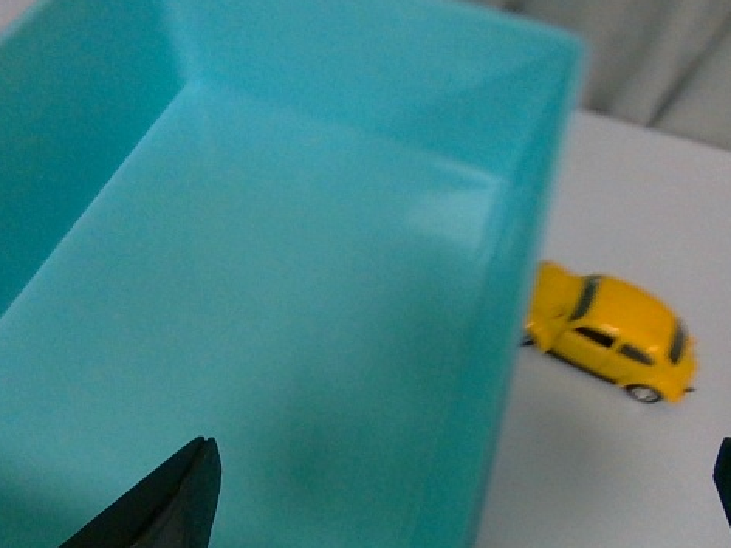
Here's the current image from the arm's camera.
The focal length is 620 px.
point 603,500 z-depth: 0.283 m
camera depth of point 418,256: 0.359 m
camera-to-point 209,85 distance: 0.413 m
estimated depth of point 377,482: 0.276 m
